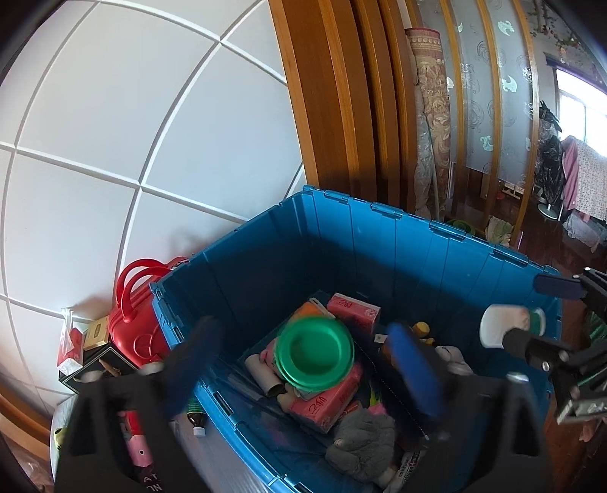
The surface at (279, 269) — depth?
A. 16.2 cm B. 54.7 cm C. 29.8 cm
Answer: B
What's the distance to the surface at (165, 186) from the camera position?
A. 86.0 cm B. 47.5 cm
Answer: B
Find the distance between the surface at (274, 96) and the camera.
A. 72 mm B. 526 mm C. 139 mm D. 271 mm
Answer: B
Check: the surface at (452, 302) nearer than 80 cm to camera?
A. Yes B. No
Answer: A
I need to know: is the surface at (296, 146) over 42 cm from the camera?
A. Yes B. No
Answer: A
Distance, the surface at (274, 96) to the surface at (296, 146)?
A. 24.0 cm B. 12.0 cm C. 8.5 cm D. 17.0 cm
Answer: D
